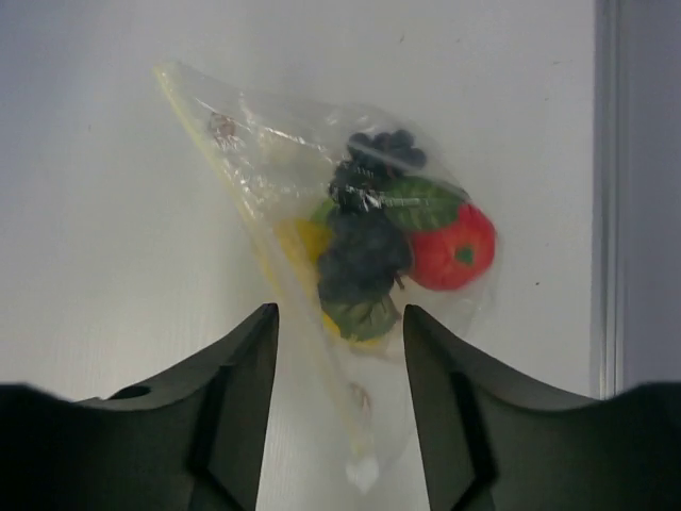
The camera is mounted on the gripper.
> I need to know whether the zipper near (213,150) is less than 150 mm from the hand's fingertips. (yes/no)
no
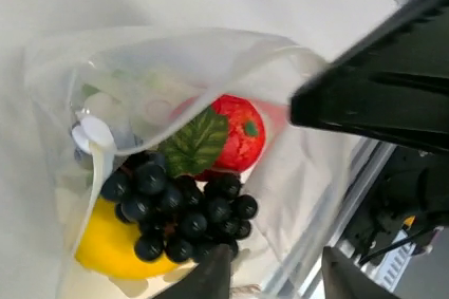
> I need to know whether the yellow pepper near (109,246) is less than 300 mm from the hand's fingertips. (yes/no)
yes
